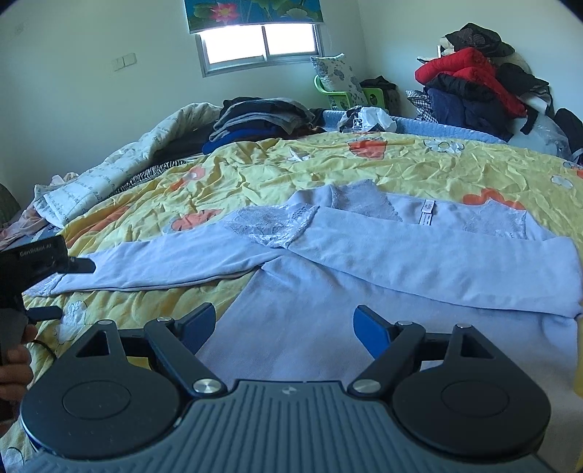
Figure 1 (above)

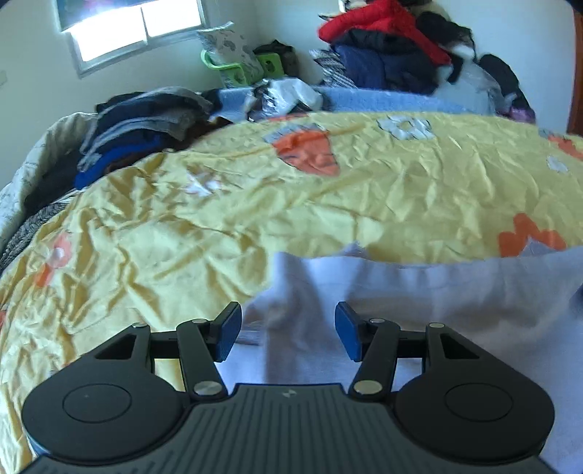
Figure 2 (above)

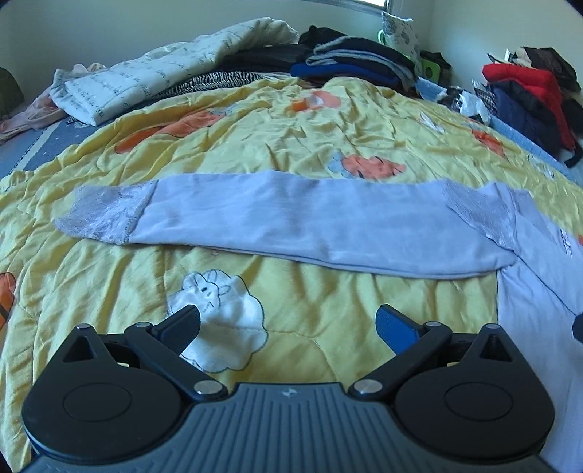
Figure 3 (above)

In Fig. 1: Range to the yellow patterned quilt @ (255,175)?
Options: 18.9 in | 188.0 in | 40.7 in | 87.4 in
18.9 in
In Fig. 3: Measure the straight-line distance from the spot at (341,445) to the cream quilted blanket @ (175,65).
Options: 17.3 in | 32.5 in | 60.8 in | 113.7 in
32.5 in
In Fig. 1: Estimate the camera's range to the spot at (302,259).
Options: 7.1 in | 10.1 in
10.1 in
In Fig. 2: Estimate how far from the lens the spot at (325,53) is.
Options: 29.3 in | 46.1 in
46.1 in
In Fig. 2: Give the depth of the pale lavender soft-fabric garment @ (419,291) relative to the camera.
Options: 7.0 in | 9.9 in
7.0 in
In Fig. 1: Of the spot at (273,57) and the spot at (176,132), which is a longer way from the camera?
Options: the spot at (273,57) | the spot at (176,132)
the spot at (273,57)
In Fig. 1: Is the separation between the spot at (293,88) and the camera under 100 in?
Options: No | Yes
Yes
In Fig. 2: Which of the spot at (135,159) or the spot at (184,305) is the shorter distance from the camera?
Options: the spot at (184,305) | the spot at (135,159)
the spot at (184,305)
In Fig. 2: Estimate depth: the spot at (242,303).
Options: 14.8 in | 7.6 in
7.6 in
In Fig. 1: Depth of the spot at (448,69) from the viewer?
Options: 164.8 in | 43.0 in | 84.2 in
43.0 in
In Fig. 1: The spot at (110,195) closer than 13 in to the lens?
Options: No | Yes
No
